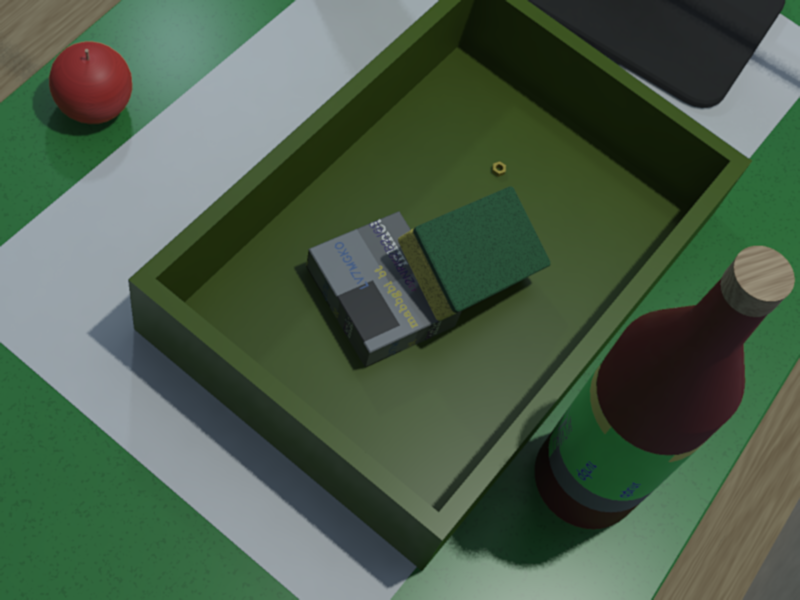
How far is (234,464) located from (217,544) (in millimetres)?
55

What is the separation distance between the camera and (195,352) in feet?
2.58

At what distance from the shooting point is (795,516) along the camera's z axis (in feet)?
5.51

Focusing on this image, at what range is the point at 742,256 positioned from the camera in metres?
0.58

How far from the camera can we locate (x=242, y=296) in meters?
0.86

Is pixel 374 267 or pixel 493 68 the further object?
pixel 493 68

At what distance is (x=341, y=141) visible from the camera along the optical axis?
2.970ft

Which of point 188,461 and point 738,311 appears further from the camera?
point 188,461

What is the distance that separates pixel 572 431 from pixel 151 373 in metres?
0.29

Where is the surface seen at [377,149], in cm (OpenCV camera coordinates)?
(-1.7, -11.7, 93.4)

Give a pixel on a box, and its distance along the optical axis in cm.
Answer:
[375,290], 84.7 cm

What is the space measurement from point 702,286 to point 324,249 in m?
0.29

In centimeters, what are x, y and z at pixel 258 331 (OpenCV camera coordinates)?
(-10.0, 2.2, 85.0)

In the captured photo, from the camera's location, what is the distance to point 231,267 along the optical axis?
0.87 meters

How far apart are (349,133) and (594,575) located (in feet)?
1.21

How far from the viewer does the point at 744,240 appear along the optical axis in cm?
95.0

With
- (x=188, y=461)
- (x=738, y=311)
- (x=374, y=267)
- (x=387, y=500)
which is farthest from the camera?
(x=374, y=267)

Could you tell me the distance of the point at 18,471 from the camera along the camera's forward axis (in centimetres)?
78.4
